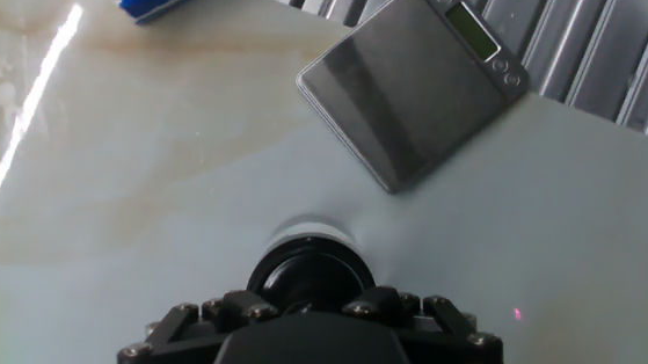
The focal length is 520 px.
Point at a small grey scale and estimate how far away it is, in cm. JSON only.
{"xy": [407, 87], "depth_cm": 34.8}
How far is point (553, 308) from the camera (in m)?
0.362
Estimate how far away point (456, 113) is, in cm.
35.0
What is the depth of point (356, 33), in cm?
34.8
